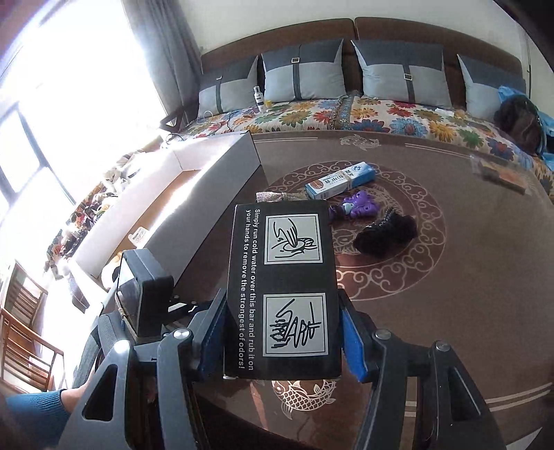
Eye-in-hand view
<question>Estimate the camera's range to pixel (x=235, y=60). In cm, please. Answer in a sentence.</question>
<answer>In this image, the depth of pixel (x=235, y=60) is roughly 121.0 centimeters.</answer>
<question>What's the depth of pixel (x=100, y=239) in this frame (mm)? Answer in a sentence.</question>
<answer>Measured from the camera, pixel (x=100, y=239) is 418 millimeters away.</answer>
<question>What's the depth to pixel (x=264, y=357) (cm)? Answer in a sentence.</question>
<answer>Pixel (x=264, y=357) appears at a camera distance of 9.1 centimeters.</answer>
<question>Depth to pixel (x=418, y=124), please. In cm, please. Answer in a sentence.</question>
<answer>The camera is separated from pixel (x=418, y=124) by 67.1 centimeters.</answer>
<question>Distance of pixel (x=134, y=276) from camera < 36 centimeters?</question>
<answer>yep</answer>
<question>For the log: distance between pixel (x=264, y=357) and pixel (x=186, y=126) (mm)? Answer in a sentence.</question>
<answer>Going straight from pixel (x=264, y=357) to pixel (x=186, y=126) covers 1885 millimeters.</answer>
